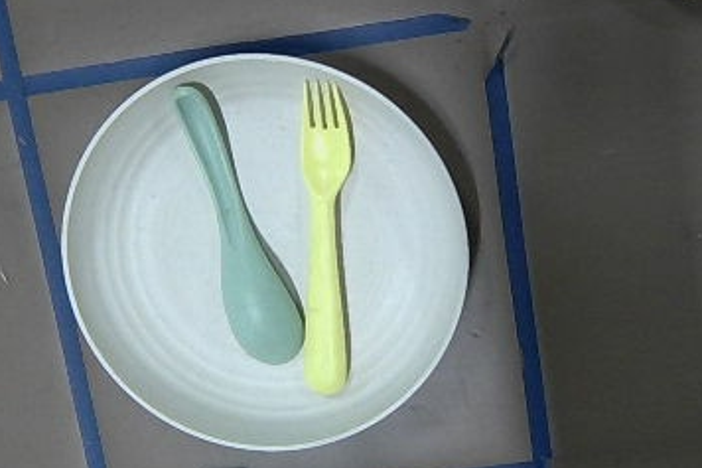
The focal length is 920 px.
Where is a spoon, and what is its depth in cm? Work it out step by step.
Pixel: (261, 305)
Edges: (174, 94), (284, 363)
Size in the image = sqrt((284 - 174)^2 + (363 - 94)^2) = 291 px
True size ≈ 15.4 cm
Distance from the camera = focal length * true size / size in the image = 920 * 15.4 / 291 = 48.7 cm
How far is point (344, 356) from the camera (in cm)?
49.1
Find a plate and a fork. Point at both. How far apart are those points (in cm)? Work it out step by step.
Plate: at (139, 224), depth ≈ 48.6 cm
Fork: at (326, 121), depth ≈ 46.7 cm
Gap across the image ≈ 11.4 cm
Depth gap = 48.6 - 46.7 = 1.9 cm
Straight-line distance = sqrt(gap across the image^2 + depth gap^2) = sqrt(11.4^2 + 1.9^2) = 11.6 cm
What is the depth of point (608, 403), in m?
0.504
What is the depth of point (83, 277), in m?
0.476
